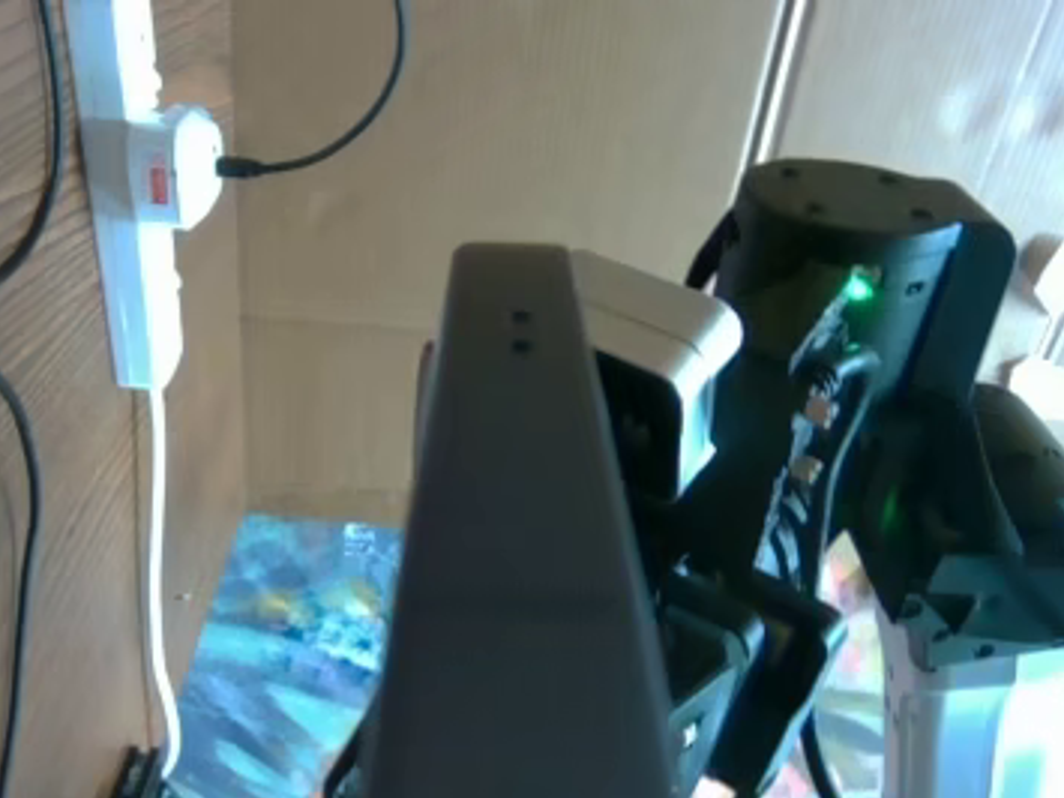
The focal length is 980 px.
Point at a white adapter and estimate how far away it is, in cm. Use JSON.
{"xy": [151, 151], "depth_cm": 46.0}
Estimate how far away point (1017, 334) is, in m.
0.886
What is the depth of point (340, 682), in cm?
113.1
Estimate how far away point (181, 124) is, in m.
0.460
